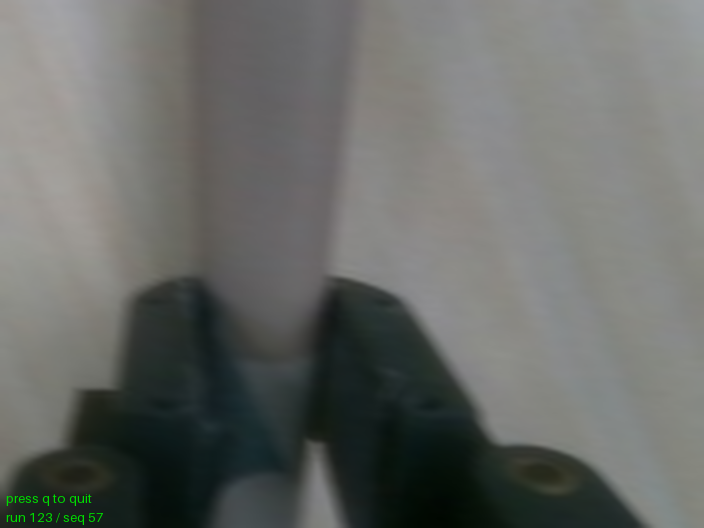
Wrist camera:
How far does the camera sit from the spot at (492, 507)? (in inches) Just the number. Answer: 2.7
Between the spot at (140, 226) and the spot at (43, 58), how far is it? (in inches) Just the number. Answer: 1.2
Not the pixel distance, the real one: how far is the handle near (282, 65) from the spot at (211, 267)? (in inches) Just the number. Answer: 0.9
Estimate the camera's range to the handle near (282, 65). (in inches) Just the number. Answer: 3.3
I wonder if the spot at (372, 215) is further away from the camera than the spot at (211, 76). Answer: yes
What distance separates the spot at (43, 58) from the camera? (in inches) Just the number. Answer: 4.8
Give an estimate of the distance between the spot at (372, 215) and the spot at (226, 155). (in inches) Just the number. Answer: 2.2
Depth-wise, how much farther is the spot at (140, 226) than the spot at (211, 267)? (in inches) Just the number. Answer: 1.4
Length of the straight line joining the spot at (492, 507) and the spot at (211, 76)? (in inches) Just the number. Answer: 2.0
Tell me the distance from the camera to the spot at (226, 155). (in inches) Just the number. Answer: 3.4
